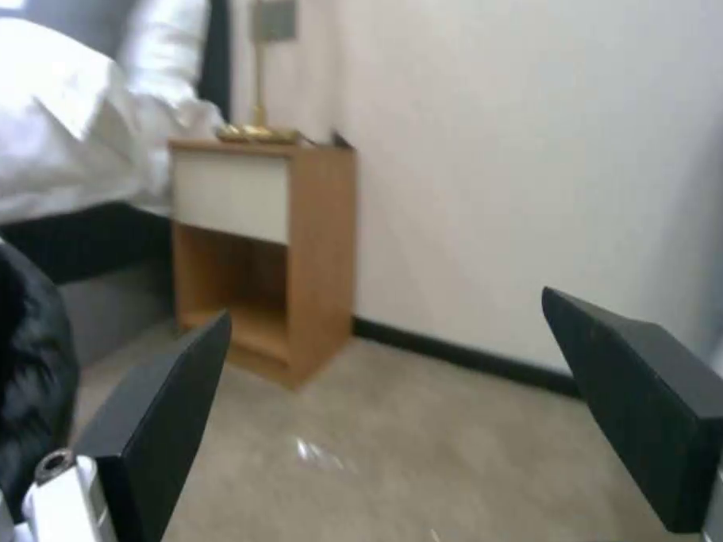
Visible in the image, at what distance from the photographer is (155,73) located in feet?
3.62

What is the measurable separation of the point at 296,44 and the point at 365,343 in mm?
712

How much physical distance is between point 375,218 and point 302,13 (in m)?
0.51

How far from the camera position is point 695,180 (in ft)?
2.65

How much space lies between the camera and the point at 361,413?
0.89m

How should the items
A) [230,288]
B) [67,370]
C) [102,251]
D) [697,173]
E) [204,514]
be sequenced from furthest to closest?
[230,288] → [102,251] → [697,173] → [204,514] → [67,370]

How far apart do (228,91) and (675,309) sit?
131.9 centimetres

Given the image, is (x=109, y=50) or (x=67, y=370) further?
(x=109, y=50)

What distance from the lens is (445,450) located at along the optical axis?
0.80 metres

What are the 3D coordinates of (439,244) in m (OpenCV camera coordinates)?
(0.213, -0.055, 1.075)

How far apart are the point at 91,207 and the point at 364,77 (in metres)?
0.74

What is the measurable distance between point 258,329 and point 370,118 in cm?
54.2

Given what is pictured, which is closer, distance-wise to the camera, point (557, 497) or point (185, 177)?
point (557, 497)

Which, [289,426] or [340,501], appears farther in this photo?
[289,426]

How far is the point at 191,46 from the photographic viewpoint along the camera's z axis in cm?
117.3

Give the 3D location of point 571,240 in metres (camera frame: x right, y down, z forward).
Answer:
(0.498, -0.055, 0.930)

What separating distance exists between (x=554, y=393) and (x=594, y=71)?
58.1 centimetres

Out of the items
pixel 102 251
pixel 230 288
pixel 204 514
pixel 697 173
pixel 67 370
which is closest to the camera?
pixel 67 370

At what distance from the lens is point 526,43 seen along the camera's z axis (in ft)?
2.98

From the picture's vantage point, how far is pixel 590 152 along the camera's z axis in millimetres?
885

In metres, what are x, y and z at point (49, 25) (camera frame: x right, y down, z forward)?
(-0.810, -0.478, 0.993)

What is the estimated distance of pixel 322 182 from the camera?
3.184 ft

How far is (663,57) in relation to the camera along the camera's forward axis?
0.80 m
